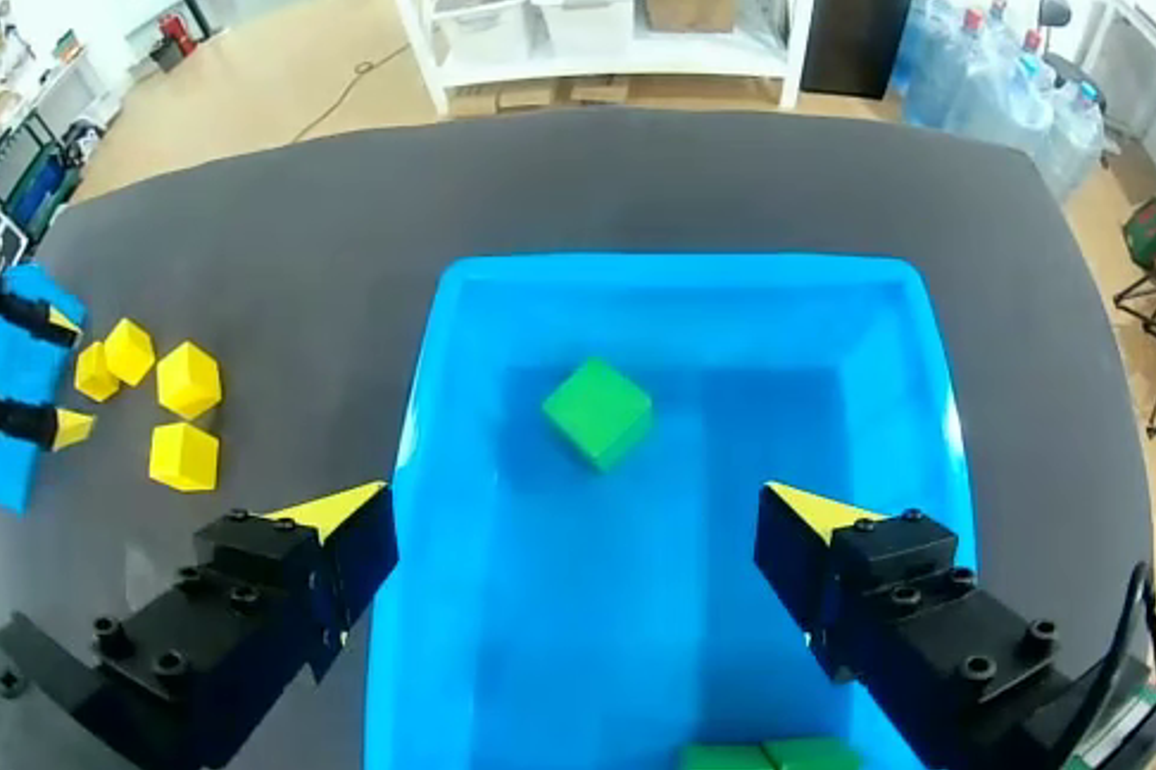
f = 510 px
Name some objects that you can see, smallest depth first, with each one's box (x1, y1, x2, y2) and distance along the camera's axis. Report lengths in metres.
- green cube: [542, 359, 652, 471]; 0.180 m
- yellow cube: [150, 423, 219, 492]; 0.191 m
- yellow cube: [157, 342, 221, 421]; 0.212 m
- large plastic water bottle: [901, 7, 985, 128]; 1.086 m
- white shelf: [440, 12, 787, 88]; 1.273 m

